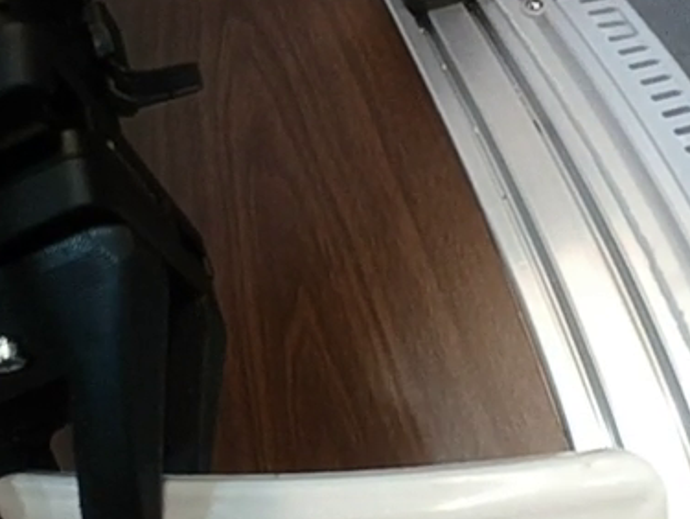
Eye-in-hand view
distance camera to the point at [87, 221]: 3 in
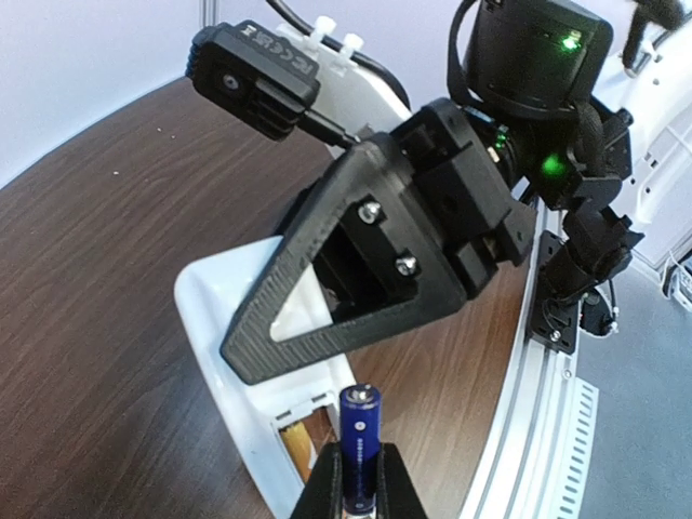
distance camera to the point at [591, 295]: 17 in
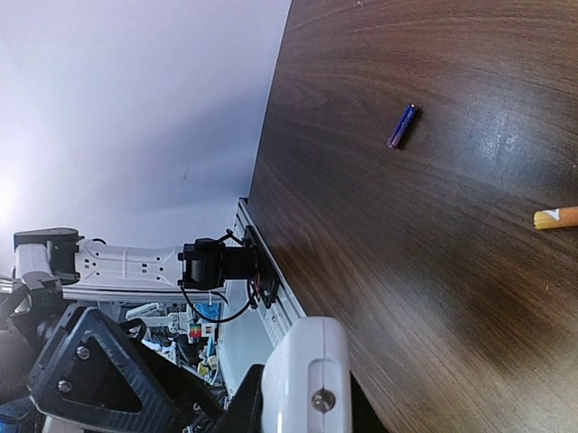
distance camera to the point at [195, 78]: 23 in
